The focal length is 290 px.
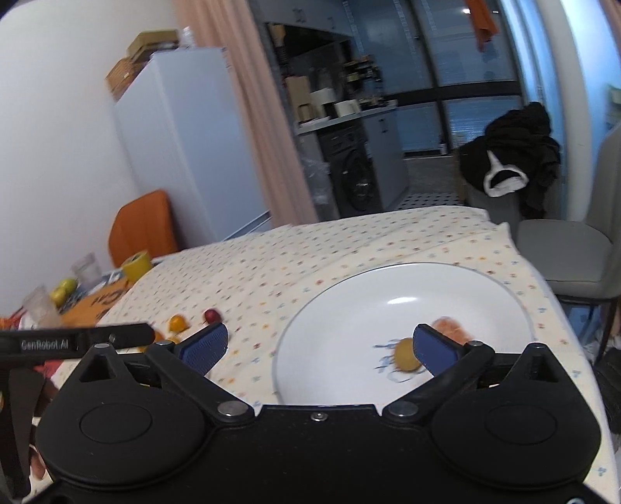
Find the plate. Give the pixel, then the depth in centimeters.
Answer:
(446, 287), 26.3 centimeters

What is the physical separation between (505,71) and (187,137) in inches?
97.50

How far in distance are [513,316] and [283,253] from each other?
1.215ft

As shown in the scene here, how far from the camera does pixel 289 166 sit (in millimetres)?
1362

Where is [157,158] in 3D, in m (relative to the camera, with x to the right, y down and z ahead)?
(-0.707, -0.427, 1.076)

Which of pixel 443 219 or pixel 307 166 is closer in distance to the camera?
pixel 443 219

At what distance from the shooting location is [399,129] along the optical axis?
8.465ft

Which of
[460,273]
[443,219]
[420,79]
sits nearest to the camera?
[460,273]

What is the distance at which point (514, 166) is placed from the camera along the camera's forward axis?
859 mm

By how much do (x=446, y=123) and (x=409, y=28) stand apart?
1.005 m

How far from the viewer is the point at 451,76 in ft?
6.643

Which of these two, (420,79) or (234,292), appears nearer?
(234,292)

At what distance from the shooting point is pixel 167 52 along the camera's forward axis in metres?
0.829

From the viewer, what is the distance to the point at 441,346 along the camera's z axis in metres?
0.100

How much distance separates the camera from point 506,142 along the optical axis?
0.850 metres

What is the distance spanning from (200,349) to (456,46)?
2.846 meters

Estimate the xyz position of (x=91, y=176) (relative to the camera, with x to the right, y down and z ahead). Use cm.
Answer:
(-114.1, -40.1, 107.4)

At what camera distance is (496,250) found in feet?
1.058
